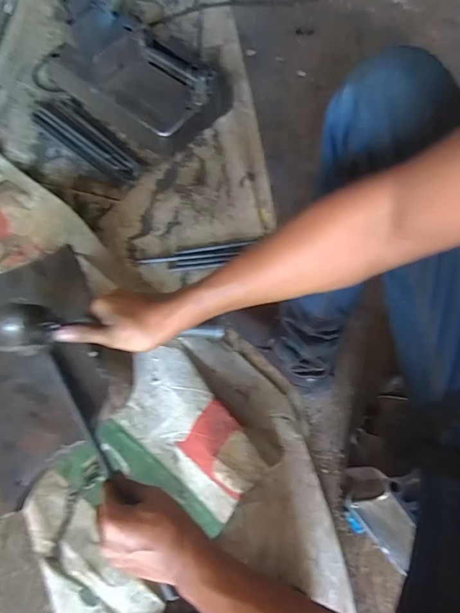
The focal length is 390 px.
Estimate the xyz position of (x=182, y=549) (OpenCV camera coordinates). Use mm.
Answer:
(-43, 219, 352)

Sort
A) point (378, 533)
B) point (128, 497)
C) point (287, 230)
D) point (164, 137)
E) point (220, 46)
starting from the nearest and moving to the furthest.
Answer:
point (287, 230) < point (128, 497) < point (378, 533) < point (164, 137) < point (220, 46)

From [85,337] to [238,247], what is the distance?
19.01 inches

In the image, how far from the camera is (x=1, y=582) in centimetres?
59.4

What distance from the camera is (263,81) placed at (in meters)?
1.10

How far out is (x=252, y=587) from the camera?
0.31 metres

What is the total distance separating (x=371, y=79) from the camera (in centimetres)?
36.9

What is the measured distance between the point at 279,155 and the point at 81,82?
1.753 feet

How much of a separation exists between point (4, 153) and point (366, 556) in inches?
44.69

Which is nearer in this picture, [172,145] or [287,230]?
[287,230]

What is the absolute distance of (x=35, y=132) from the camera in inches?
39.46

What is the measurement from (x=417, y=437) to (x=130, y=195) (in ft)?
2.55

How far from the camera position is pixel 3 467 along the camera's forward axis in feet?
1.51

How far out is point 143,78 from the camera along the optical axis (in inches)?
39.77

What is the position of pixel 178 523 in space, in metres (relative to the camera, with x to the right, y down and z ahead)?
(-0.050, 0.209, 0.374)

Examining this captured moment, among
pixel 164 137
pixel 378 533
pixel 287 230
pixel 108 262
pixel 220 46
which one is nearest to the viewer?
pixel 287 230

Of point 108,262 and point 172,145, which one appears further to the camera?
point 172,145

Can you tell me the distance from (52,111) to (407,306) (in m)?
1.05

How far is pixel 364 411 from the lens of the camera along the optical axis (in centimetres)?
66.4

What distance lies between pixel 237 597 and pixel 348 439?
15.84 inches

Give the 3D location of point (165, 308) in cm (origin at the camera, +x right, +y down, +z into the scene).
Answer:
(-6.7, 0.2, 40.4)

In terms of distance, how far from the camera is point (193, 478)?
62.8 cm
